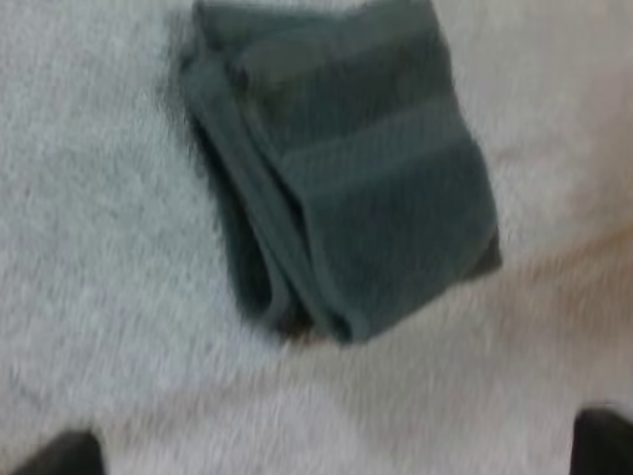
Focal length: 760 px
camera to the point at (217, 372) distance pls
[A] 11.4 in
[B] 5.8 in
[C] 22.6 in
A
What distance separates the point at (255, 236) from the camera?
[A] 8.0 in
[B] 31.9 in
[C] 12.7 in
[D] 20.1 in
C
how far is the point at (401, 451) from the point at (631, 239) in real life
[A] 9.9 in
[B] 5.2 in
A
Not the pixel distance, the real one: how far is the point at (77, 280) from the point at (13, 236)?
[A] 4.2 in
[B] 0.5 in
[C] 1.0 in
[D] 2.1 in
C
